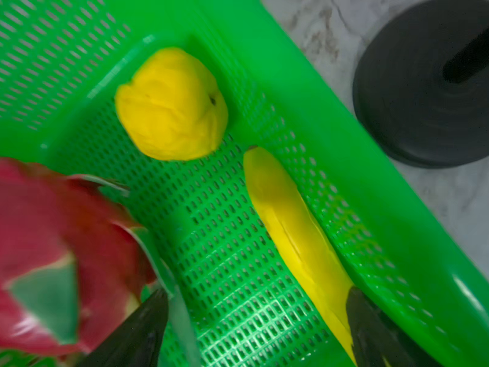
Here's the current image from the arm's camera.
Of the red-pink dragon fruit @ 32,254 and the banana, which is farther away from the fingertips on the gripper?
The red-pink dragon fruit.
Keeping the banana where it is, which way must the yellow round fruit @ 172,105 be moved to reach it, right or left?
Right.
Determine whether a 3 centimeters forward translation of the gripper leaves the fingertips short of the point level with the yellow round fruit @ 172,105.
Yes.
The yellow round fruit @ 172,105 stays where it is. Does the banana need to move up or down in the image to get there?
Up.
